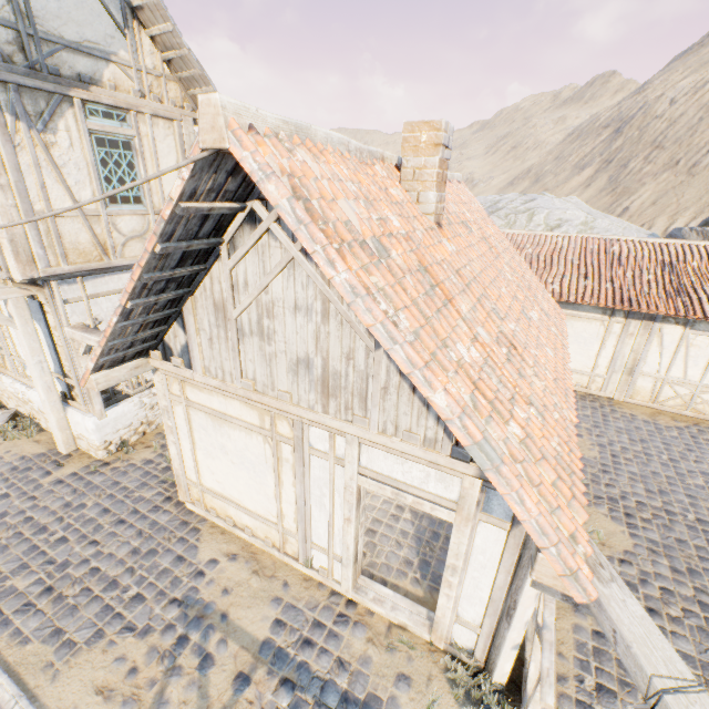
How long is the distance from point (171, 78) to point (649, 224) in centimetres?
4215

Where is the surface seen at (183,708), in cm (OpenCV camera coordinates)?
(-198, 409, 410)

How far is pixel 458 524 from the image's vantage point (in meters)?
3.87

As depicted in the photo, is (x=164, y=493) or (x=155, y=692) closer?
(x=155, y=692)

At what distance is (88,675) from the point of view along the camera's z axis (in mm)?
4348

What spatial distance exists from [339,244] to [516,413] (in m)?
2.16

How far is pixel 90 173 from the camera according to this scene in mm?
6551

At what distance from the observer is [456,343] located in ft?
10.4

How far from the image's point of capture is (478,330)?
3.77 m

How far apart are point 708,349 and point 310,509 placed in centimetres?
1139

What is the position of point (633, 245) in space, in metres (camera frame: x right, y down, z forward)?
(9.14, -3.58, 11.62)

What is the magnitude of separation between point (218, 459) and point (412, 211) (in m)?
4.74

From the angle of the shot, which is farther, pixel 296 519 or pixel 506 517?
pixel 296 519

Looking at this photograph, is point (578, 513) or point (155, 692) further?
point (155, 692)

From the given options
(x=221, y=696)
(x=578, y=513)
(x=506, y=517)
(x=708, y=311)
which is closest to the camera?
(x=578, y=513)

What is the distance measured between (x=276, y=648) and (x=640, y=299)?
11236 millimetres

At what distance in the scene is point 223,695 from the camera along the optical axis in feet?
13.8

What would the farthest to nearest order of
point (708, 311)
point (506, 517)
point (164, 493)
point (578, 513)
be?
point (708, 311) > point (164, 493) > point (506, 517) > point (578, 513)

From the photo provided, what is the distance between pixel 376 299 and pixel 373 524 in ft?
17.2

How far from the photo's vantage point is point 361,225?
310 centimetres

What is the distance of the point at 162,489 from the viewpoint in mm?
7102

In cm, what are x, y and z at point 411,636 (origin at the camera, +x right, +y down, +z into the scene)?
(78, 386, 486)

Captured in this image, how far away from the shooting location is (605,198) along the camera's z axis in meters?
41.9
